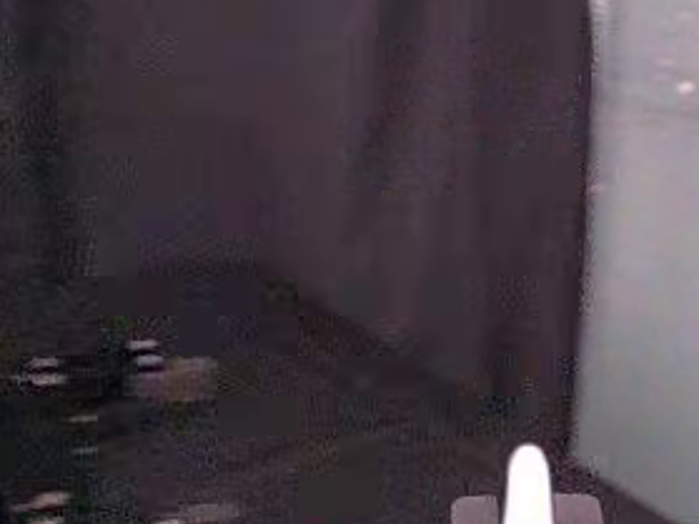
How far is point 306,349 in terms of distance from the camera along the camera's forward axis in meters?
0.762

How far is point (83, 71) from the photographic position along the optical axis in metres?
0.825

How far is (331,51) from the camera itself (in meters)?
0.882

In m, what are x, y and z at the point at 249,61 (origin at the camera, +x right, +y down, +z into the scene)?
(-0.087, -0.177, 0.869)

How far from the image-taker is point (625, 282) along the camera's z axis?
942 mm

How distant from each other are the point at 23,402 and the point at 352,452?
0.249 m

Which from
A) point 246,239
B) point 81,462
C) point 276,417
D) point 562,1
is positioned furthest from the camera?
point 246,239

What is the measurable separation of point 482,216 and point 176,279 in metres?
0.292

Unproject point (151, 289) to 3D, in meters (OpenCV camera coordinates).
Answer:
(-0.168, 0.022, 0.880)

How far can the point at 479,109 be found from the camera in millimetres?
916

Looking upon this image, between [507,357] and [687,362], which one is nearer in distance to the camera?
[687,362]

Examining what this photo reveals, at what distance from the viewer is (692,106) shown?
0.832m

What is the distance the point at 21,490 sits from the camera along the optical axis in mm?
387

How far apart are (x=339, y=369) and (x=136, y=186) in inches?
10.79

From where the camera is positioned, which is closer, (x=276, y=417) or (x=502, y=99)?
(x=276, y=417)

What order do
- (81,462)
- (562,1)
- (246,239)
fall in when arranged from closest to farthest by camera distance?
(81,462) → (562,1) → (246,239)

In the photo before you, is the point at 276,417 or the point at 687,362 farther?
the point at 687,362

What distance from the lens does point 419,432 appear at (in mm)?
642

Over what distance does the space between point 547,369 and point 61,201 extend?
48.1 cm

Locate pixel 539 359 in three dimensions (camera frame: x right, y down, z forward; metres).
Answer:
(0.189, 0.096, 0.978)

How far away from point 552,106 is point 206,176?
322mm

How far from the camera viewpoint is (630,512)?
54.8cm

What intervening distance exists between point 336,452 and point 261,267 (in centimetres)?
33.8
